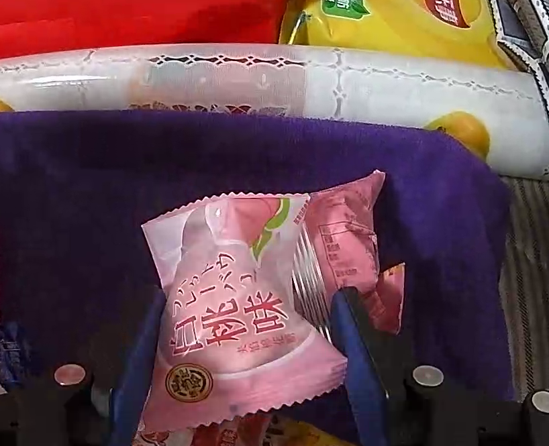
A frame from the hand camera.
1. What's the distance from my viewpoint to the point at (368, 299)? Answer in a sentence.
The range from the camera to the point at (368, 299) is 12.6cm.
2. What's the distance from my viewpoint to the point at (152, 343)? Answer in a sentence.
The range from the camera to the point at (152, 343) is 9.8cm.
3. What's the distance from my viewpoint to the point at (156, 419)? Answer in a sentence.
The range from the camera to the point at (156, 419) is 9.7cm.
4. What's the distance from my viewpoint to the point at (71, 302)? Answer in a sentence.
The range from the camera to the point at (71, 302) is 16.7cm.
